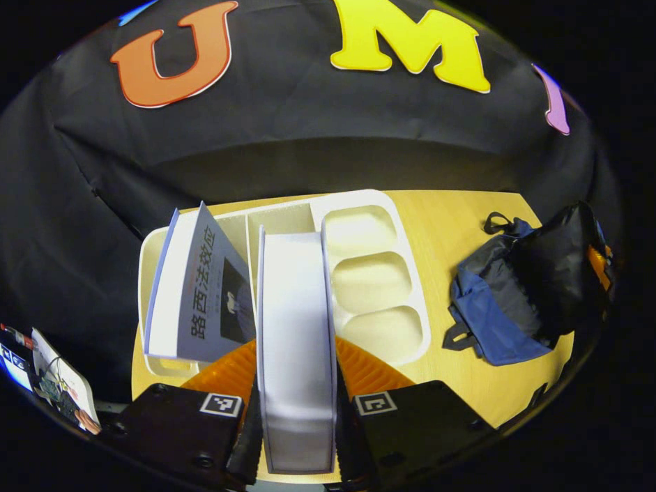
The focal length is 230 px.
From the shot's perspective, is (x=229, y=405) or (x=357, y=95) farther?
(x=357, y=95)

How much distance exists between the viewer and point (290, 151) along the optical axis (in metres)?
0.41

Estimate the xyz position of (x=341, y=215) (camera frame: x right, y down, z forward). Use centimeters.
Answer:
(1.7, -4.2, 26.6)

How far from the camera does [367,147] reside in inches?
16.38

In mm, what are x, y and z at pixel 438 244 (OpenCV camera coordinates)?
(248, -3, 448)

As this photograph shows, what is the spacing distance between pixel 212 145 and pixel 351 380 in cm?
48.6

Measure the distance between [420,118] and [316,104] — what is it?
210 millimetres

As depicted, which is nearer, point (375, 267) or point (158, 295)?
point (158, 295)

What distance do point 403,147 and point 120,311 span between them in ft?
3.48

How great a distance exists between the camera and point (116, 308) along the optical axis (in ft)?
1.59

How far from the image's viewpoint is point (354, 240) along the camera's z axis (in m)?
0.26

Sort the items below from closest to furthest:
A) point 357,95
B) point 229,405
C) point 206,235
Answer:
point 229,405 → point 206,235 → point 357,95

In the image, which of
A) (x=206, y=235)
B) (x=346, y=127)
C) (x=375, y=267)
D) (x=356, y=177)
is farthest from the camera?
(x=356, y=177)

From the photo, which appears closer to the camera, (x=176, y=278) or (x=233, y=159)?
(x=176, y=278)

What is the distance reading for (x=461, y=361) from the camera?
0.30m

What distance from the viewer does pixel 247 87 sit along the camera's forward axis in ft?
0.91

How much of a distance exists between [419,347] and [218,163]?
517 millimetres

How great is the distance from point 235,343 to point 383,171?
1.578 ft

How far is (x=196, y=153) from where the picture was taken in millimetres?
374

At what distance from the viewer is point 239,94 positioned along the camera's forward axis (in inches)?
11.31

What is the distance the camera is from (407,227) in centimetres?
47.6

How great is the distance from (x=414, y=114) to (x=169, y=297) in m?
0.50

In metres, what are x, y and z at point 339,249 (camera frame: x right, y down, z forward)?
(0.013, 0.005, 0.249)
